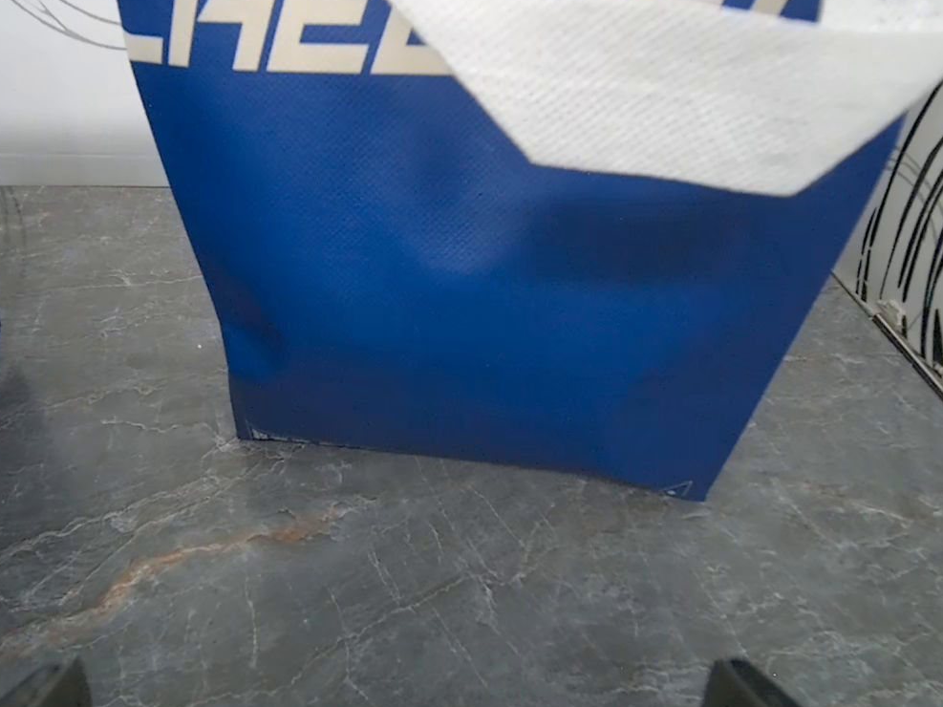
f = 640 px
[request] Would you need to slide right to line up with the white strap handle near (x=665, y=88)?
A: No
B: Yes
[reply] B
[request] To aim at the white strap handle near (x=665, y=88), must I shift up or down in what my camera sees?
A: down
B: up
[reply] B
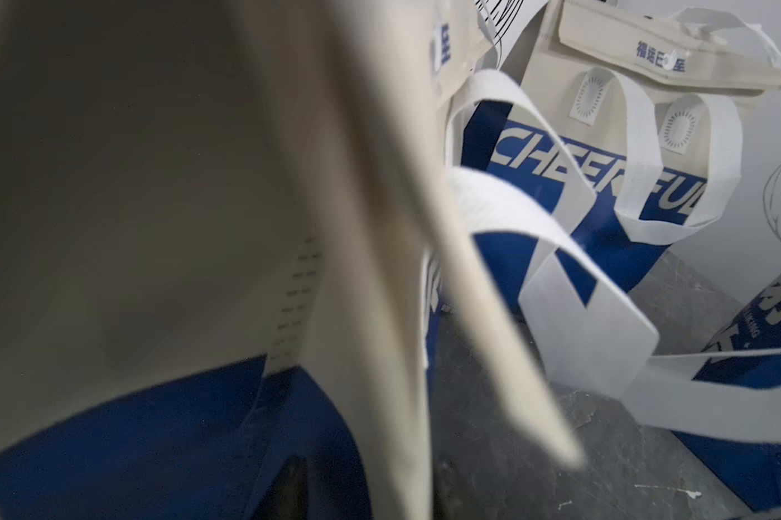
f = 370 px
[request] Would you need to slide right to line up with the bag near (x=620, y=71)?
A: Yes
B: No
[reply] A
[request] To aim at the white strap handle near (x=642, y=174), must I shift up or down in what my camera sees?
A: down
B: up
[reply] B
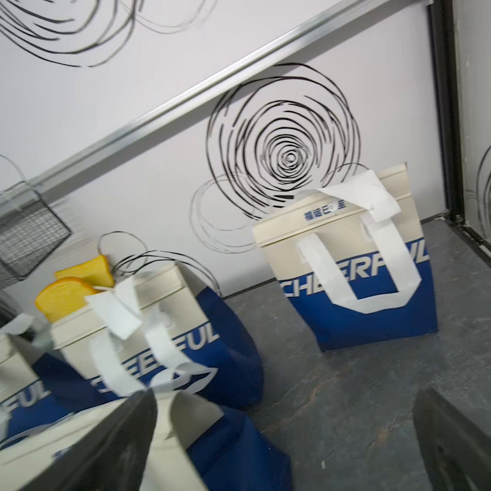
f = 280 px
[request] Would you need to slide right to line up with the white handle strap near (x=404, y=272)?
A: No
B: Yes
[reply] B
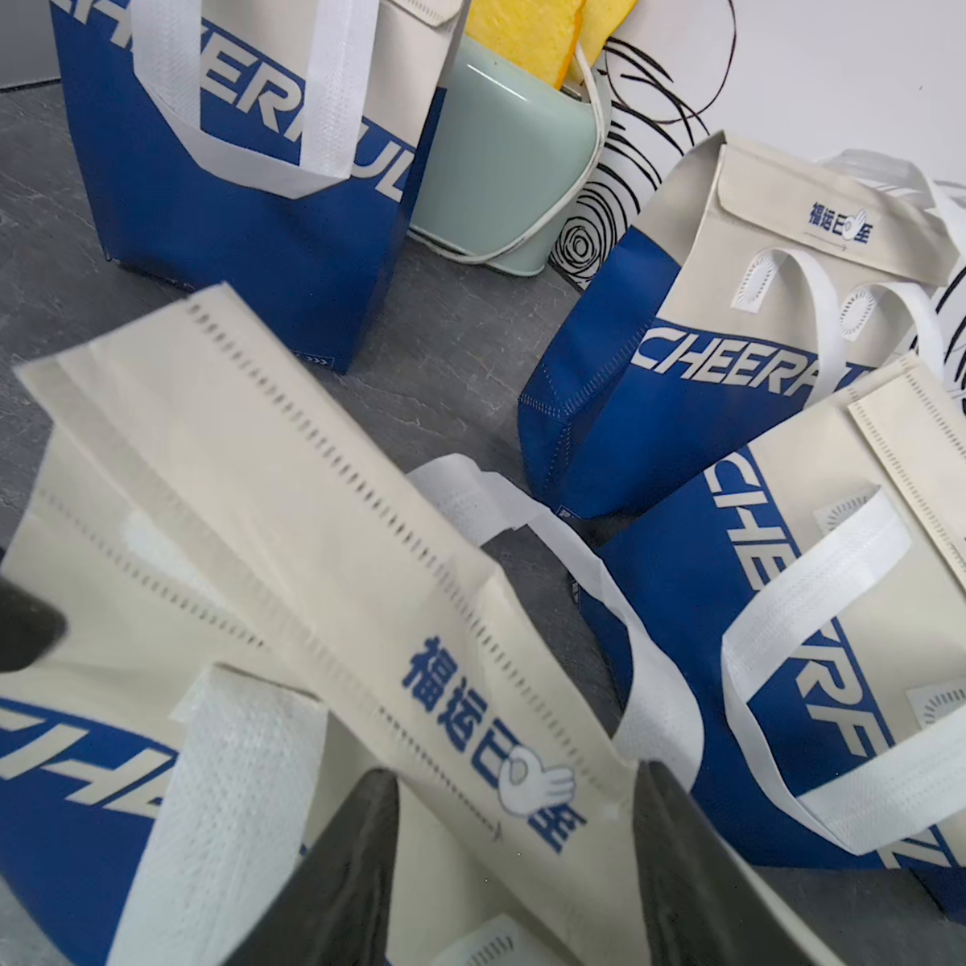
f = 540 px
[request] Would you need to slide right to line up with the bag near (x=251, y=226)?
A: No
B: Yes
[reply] A
